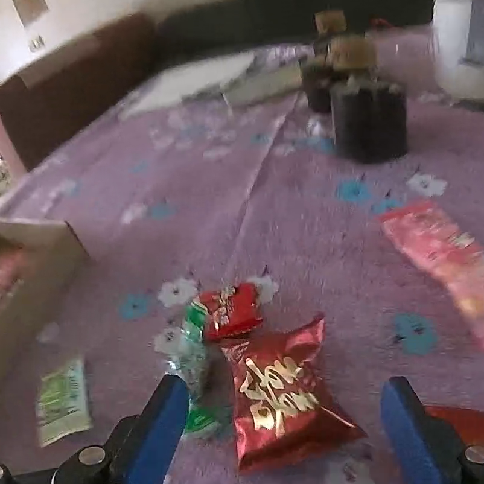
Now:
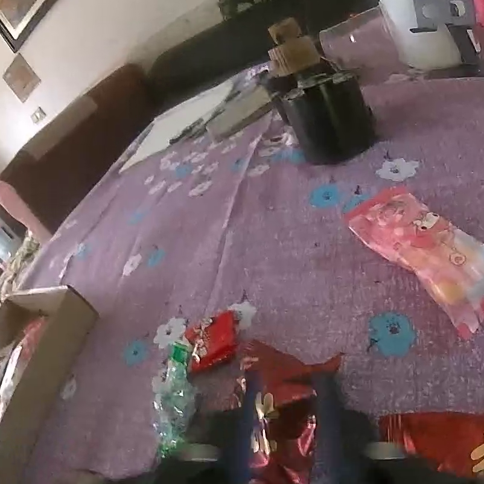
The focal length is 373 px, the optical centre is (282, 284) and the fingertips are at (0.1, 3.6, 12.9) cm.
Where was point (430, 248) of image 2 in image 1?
[462, 265]
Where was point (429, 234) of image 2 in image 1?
[463, 252]
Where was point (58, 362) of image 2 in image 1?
[38, 302]
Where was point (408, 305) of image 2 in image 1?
[433, 310]
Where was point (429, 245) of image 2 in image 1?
[462, 262]
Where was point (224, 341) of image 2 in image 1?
[249, 314]
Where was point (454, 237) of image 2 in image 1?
out of view
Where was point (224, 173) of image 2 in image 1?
[244, 144]
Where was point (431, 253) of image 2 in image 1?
[462, 270]
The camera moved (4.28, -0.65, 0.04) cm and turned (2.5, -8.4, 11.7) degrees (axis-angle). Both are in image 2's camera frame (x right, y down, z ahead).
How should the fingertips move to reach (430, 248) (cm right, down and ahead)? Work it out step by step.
Match in image 1: (462, 265)
Lens distortion: too large to triangulate
Depth by eye ~ 15.1 cm
Right of the camera ~ 6.4 cm
Down from the camera ~ -1.6 cm
Offset = (right, down, depth) - fingertips = (6.4, -1.6, 15.1) - (0.1, 3.6, 12.9) = (6.3, -5.2, 2.2) cm
Is that point where the fingertips would close? no
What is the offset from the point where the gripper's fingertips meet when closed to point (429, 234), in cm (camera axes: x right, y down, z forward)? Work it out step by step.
Match in image 1: (463, 252)
Lens distortion: too large to triangulate
Depth by eye ~ 15.6 cm
Right of the camera ~ 6.6 cm
Down from the camera ~ -2.2 cm
Offset = (right, down, depth) - fingertips = (6.6, -2.2, 15.6) - (0.1, 3.6, 12.9) = (6.5, -5.8, 2.7) cm
Is that point where the fingertips would close? no
